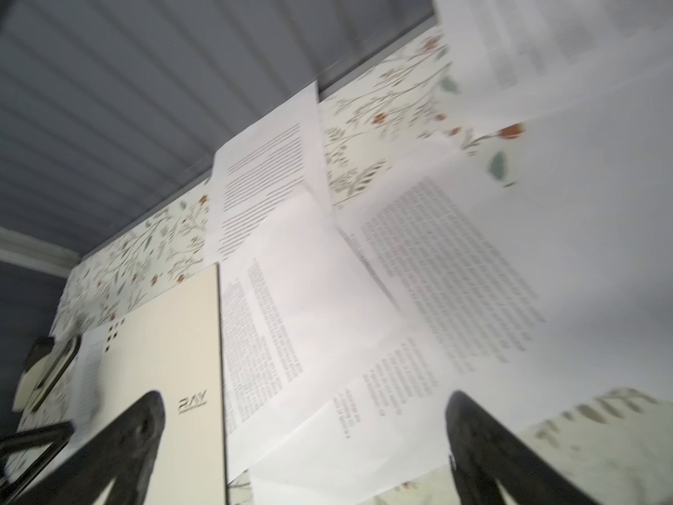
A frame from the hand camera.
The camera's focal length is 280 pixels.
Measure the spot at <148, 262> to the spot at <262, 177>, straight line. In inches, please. The distance is about 10.3 inches.
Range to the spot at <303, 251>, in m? Somewhere near 0.304 meters.
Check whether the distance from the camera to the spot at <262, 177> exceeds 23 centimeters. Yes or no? Yes
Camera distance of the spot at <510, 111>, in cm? That's 25.0 centimeters.
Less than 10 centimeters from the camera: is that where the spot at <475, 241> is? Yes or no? No
